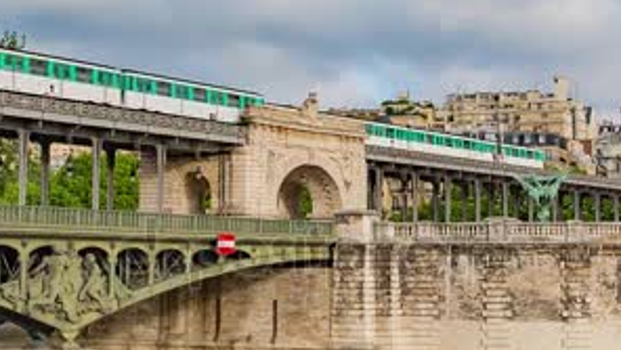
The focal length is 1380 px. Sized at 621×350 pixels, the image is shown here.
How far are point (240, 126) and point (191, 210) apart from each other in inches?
230

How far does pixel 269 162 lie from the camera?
233ft

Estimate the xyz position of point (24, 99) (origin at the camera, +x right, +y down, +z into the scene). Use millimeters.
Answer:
(-10854, -2864, 52373)

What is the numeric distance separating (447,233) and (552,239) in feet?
15.9

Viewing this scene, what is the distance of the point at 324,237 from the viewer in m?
62.7

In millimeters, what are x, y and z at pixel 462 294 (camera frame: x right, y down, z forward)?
(6721, 5278, 61192)

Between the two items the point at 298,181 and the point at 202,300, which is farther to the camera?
the point at 298,181

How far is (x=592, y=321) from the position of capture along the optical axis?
59.3 meters

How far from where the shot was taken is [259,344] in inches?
2476

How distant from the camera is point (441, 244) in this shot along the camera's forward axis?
204 ft

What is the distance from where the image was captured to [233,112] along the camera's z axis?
70.0 m

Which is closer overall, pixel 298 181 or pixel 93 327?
pixel 93 327

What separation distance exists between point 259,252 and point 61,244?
12472 mm

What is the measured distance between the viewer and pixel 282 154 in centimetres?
7228

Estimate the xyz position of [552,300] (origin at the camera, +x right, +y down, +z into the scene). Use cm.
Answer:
(1046, 543, 5979)

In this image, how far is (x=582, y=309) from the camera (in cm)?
5932

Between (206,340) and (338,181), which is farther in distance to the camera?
(338,181)

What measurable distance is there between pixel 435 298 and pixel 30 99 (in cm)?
2042

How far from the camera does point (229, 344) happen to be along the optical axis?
63.3m

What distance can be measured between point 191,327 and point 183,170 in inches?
423

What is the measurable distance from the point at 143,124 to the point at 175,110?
694 cm
